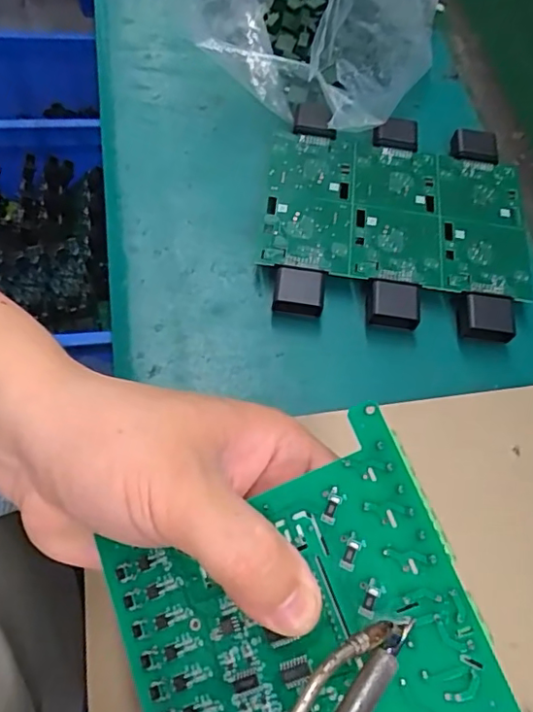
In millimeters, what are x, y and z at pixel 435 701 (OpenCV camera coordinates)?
(50, 103, 171)

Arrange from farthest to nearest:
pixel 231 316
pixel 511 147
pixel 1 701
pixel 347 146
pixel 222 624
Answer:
pixel 511 147 > pixel 347 146 > pixel 231 316 > pixel 1 701 > pixel 222 624

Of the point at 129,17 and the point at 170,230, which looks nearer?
the point at 170,230

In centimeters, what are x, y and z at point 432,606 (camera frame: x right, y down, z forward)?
(5.1, 7.7, 17.5)

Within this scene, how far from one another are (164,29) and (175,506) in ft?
1.435

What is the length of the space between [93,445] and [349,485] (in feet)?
0.281

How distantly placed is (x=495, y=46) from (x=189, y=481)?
27.75 inches

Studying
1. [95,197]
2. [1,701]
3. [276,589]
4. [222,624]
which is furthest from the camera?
[95,197]

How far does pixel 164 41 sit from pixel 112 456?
1.321ft

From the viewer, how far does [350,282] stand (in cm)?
36.5

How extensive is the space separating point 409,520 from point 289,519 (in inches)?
1.57

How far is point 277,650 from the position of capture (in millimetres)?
189

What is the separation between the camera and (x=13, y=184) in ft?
3.246

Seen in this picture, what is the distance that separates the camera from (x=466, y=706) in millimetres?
167

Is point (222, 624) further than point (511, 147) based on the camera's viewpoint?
No

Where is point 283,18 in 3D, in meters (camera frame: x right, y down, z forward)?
(0.014, -0.280, 0.469)

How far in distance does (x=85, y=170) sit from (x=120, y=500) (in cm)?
91.5

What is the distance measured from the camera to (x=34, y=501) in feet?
0.686

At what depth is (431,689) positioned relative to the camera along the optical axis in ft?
0.563

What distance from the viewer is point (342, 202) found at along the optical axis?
38.5 centimetres

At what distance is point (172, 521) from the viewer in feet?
0.591

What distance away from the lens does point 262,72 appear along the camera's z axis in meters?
0.426

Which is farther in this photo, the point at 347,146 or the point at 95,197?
the point at 95,197
